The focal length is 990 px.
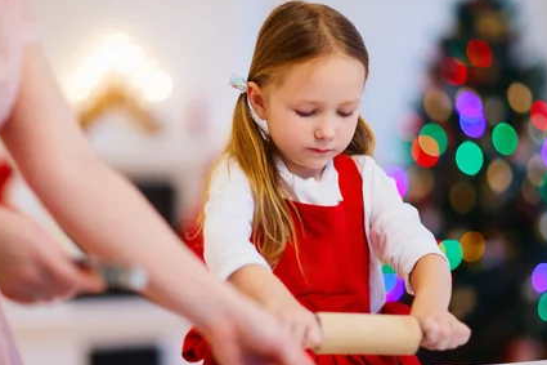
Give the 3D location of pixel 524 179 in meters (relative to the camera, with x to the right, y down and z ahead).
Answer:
(1.10, -0.01, 4.32)

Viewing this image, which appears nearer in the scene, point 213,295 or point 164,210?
point 213,295

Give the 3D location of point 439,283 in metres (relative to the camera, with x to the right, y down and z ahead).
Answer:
(0.24, 0.14, 1.41)

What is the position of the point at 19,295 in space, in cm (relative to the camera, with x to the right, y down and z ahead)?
(-21, 9, 81)

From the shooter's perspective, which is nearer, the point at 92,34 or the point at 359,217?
the point at 359,217

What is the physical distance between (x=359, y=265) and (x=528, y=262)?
3018 millimetres

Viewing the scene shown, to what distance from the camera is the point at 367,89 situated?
4.65m

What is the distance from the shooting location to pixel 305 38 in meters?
1.47

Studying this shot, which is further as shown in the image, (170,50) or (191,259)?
(170,50)

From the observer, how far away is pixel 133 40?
4185mm

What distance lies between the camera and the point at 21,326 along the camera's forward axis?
3.96 meters

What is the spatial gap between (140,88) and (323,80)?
287 cm

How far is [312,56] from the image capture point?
146 centimetres

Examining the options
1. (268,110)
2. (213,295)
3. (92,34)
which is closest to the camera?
(213,295)

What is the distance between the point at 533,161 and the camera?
4.36 meters

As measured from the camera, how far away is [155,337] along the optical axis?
421cm

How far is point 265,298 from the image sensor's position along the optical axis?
1.27 m

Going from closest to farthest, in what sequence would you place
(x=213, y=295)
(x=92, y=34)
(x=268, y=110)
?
(x=213, y=295) → (x=268, y=110) → (x=92, y=34)

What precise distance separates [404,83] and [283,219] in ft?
11.0

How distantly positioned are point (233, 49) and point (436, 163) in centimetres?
101

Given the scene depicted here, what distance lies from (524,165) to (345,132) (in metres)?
3.04

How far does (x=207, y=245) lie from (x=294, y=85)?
0.27 m

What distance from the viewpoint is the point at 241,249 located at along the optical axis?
53.0 inches
